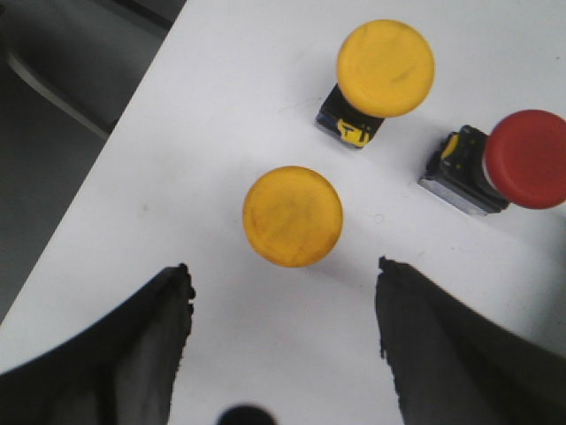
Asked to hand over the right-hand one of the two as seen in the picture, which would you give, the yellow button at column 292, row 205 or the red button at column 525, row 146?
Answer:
The red button.
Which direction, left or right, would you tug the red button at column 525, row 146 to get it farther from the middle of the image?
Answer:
Right.
